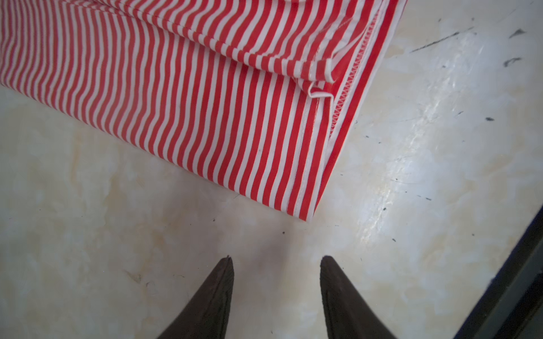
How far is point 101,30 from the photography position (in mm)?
161

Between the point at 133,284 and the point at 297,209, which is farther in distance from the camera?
the point at 133,284

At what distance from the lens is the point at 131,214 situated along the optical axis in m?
0.178

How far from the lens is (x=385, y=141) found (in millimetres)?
126

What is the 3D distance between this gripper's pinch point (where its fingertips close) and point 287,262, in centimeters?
5.9

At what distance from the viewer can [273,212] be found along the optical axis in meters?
0.147

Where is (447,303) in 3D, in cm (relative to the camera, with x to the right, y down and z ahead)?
(11.8, 8.7, 12.7)

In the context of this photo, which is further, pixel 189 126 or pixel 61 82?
pixel 61 82

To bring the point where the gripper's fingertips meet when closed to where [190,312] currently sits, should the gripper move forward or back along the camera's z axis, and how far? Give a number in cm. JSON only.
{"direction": "back", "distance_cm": 3.3}

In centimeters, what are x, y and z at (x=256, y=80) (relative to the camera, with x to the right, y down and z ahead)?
(-1.1, -5.7, 13.6)

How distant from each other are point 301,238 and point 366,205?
0.171 ft

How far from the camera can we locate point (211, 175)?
0.152m

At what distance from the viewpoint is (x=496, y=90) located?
11.1cm

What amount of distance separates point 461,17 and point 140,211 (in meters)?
0.270

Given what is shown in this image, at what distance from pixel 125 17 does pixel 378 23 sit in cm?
19.0

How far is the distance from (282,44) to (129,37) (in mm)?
131

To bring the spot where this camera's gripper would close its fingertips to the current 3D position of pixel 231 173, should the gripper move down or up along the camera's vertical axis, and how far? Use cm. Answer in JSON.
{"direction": "up", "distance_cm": 4.5}

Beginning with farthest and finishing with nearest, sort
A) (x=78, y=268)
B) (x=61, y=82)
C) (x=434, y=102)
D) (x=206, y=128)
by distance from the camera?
1. (x=78, y=268)
2. (x=61, y=82)
3. (x=206, y=128)
4. (x=434, y=102)

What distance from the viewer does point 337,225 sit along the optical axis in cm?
13.8

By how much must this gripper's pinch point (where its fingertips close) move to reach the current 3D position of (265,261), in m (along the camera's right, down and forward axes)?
(-0.005, 0.022, 0.058)

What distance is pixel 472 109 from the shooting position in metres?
0.114

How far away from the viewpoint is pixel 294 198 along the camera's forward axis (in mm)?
140

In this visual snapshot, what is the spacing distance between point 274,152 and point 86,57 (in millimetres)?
190

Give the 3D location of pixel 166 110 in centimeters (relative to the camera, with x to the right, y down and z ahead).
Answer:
(-8.8, -4.2, 15.6)

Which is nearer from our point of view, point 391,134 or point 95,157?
point 391,134

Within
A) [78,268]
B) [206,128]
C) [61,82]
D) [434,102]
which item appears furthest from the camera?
[78,268]

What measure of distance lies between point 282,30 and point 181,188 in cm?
13.8
